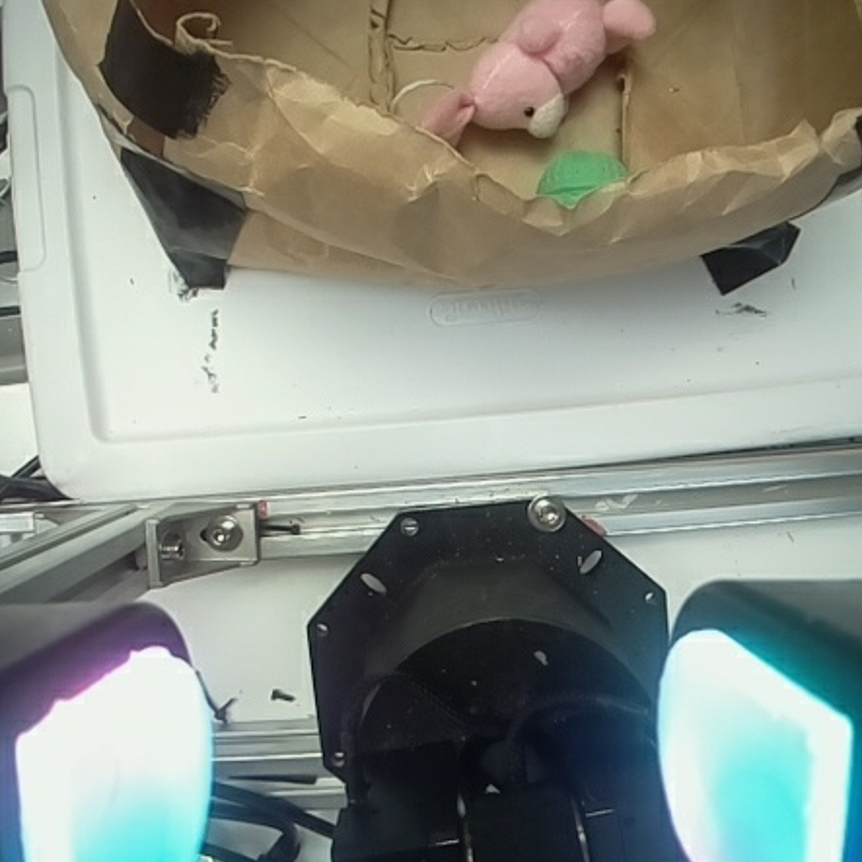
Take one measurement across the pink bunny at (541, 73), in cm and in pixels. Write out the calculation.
Actual size ≈ 3.5 cm
Opposite edges: (503, 35), (565, 97)
Apparent size = √((565 − 503)² + (97 − 35)²) = 88 px
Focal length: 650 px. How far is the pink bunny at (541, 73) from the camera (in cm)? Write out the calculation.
Depth = focal length × actual size ÷ apparent size = 650 × 3.5 ÷ 88 = 25.9 cm
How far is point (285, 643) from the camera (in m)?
0.285
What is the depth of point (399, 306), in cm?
27.8
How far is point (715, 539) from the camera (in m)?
0.277
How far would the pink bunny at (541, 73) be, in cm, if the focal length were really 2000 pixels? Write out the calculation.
Depth = focal length × actual size ÷ apparent size = 2000 × 3.5 ÷ 88 = 79.5 cm
